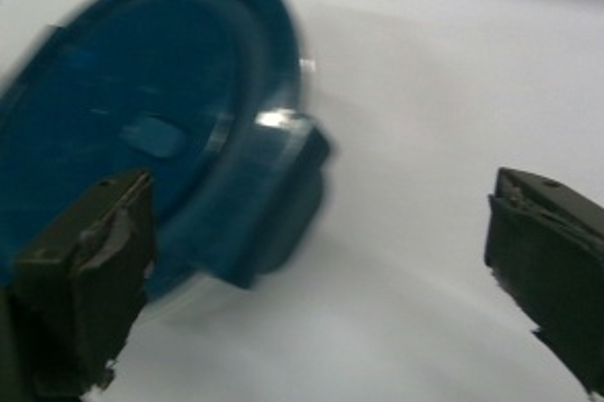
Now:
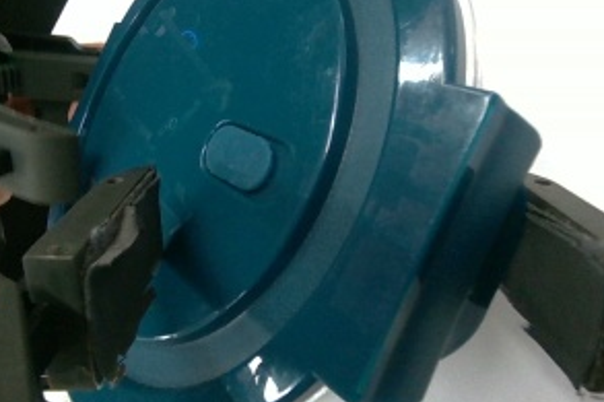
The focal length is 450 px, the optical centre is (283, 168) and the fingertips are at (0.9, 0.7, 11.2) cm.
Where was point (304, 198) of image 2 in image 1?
[197, 168]
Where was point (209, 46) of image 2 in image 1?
[135, 64]
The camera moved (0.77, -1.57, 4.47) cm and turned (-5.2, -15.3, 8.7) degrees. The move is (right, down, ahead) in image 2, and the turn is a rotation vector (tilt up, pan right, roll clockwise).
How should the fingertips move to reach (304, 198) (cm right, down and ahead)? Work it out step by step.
Match in image 1: (197, 168)
Lens distortion: small
Without the rotation = (197, 168) rotated by (5.2, 15.3, -8.7) degrees = (316, 131)
Parallax in y = 131 − 198 = -67 px
Pixels from centre = 131 − 168 = -37 px
Depth = (focal length × move down − pixels from centre × move ahead) ÷ parallax = (450 × (-1.57) − (-37) × 4.47) ÷ (-67) = (-706.5 − (-165.39)) ÷ (-67) = -541.11 ÷ (-67) = 8.1 cm
Right of the camera = (x − centre x) × depth ÷ focal length = (304 − 283) × 8.1 ÷ 450 = 0.4 cm
Down from the camera = (y − centre y) × depth ÷ focal length = (198 − 168) × 8.1 ÷ 450 = 0.5 cm
From the fingertips = (right, down, depth) − fingertips = (0.4, 0.5, 8.1) − (0.9, 0.7, 11.2) = (-0.5, -0.2, -3.1) cm
Is that point where the fingertips would close? maybe
